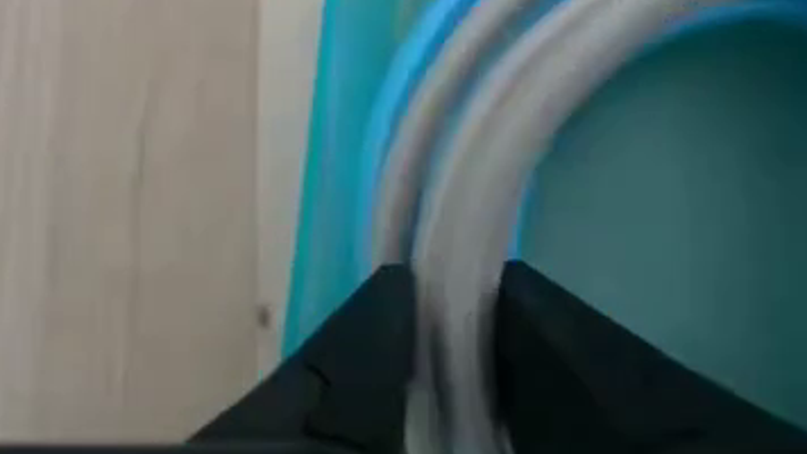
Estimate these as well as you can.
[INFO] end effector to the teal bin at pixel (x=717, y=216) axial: 3.2 centimeters
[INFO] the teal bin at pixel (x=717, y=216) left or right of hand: Right
